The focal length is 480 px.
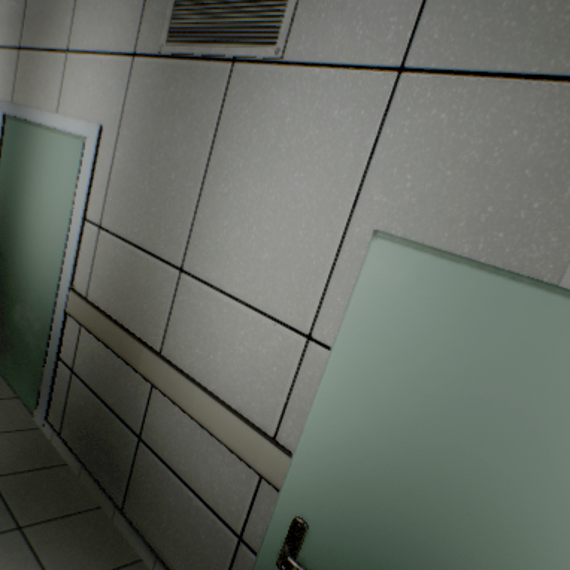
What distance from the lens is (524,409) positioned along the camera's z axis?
119 cm

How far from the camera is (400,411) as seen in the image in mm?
1383

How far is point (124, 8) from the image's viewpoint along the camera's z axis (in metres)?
3.11

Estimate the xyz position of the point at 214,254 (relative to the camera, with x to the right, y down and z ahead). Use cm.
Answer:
(-34, -13, 236)

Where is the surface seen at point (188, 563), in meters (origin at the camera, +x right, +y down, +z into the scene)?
(-0.50, 1.44, 2.25)

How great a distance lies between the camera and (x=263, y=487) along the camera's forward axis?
78.1 inches

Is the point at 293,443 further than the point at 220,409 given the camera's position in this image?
No

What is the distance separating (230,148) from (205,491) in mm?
1651

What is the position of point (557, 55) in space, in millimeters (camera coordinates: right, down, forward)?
(763, -621, 1464)

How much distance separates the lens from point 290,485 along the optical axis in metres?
1.59

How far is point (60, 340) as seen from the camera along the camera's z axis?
11.0 feet

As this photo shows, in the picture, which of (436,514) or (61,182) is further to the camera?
(61,182)

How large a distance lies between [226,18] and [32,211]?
2.27m

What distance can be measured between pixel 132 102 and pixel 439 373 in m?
2.47

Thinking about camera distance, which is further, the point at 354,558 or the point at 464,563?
the point at 354,558

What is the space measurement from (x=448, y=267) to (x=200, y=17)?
6.39 feet

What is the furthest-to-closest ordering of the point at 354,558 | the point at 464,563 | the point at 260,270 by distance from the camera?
the point at 260,270 > the point at 354,558 > the point at 464,563

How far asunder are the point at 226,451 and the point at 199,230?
1095 mm

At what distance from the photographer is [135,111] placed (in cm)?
294

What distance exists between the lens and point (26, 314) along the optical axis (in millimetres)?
3780

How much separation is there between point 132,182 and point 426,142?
1.82 m

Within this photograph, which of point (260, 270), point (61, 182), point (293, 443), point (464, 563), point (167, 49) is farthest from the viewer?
point (61, 182)

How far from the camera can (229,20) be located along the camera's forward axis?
7.96ft
